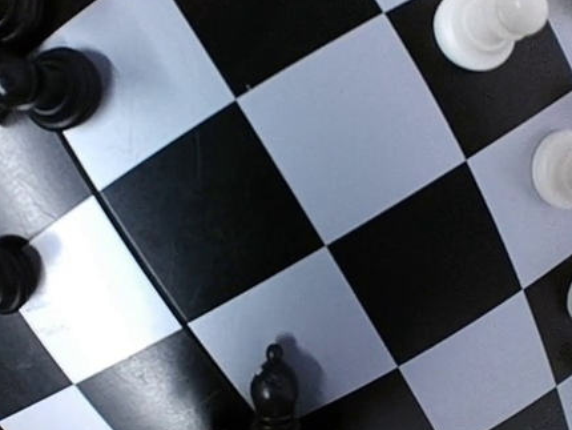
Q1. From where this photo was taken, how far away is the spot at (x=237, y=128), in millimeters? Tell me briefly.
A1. 80 millimetres from the camera.

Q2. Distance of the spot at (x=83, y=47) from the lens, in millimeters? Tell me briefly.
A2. Roughly 76 millimetres.

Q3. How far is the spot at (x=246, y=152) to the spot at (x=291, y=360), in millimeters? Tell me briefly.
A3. Just about 42 millimetres.

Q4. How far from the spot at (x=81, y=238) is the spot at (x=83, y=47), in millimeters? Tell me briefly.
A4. approx 37 millimetres

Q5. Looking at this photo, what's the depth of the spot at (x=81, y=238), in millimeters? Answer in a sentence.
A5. I'd estimate 83 millimetres.

